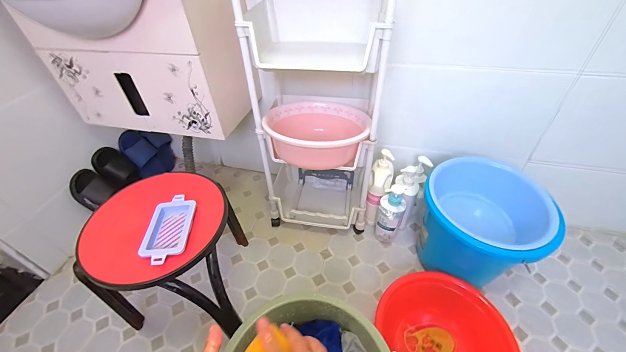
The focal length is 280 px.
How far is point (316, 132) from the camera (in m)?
0.828
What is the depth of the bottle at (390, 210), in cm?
94.8
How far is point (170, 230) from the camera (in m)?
0.551
